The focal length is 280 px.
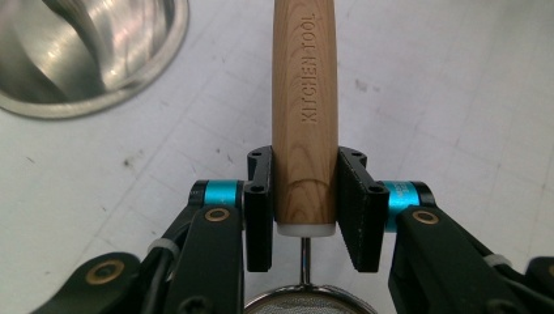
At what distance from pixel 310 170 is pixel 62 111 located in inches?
6.54

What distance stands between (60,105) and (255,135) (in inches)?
4.76

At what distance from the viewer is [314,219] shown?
0.284 ft

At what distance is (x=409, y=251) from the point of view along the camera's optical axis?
0.064m

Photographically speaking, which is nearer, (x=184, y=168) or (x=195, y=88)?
(x=184, y=168)

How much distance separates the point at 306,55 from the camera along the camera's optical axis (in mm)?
95

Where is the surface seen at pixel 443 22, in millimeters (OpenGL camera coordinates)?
(119, 94, -198)

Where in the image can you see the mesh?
(307, 306)

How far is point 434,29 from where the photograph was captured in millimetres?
196

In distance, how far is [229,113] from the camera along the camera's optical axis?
0.564 feet

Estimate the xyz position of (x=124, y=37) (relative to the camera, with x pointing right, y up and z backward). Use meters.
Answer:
(-0.102, 0.080, -0.189)

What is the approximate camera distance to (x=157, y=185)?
15.5 cm

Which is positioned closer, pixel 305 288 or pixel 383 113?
pixel 305 288

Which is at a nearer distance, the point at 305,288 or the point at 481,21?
the point at 305,288

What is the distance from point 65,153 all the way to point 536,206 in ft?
0.860

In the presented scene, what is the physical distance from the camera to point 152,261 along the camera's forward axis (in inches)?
2.39

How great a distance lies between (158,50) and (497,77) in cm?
22.0

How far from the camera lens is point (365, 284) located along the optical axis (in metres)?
0.135
